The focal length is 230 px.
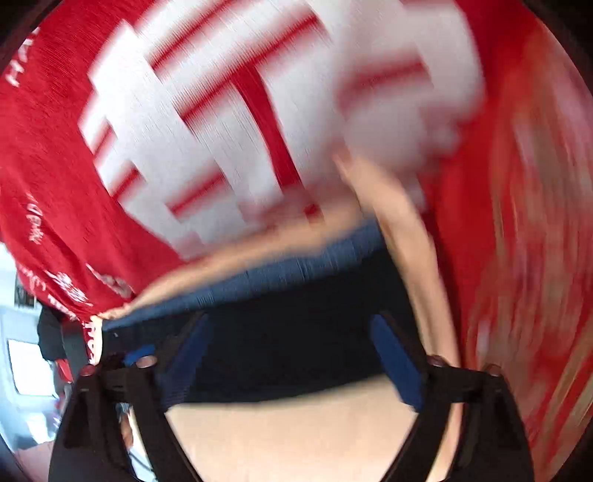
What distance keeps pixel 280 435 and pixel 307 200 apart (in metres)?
0.241

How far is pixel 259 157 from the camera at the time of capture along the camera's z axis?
163 mm

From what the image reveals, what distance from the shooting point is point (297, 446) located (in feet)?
0.547

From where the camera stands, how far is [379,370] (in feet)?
0.521

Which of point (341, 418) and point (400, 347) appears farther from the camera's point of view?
point (341, 418)

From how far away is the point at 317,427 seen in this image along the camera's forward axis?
16.6 centimetres

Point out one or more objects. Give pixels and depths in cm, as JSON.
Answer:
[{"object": "pants", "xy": [297, 334], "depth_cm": 20.0}, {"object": "peach sheet", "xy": [289, 438], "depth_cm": 17.3}]

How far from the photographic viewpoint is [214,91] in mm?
118

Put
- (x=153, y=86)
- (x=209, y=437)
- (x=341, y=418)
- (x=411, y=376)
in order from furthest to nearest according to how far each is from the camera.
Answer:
(x=209, y=437) > (x=341, y=418) > (x=153, y=86) > (x=411, y=376)

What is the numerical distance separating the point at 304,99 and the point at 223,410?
1.052 feet

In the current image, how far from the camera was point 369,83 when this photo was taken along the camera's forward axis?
116mm

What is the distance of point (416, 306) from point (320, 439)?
0.151m

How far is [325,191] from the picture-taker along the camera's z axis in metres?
0.205

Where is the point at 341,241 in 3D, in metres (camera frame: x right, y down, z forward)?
(0.046, -0.010, 0.205)

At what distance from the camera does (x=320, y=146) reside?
16.0cm

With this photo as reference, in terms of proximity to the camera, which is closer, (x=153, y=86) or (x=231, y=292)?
(x=153, y=86)

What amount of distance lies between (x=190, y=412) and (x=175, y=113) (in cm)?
35.6

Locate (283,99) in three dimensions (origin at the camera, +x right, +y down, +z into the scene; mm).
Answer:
(-5, -101, 127)
